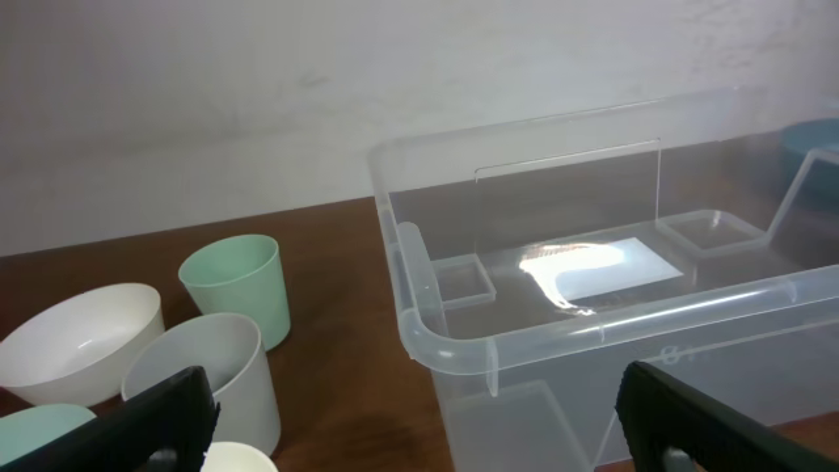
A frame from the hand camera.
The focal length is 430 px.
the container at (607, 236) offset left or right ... 19.8 cm right
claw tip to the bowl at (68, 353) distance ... 42.2 cm
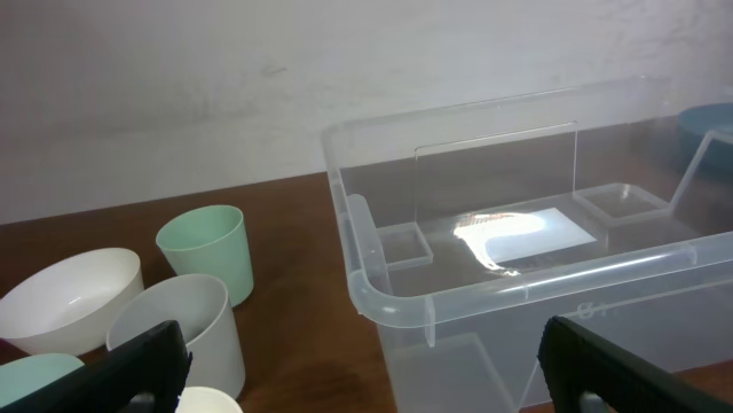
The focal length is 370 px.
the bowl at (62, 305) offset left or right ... 31.1 cm left
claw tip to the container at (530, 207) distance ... 41.0 cm
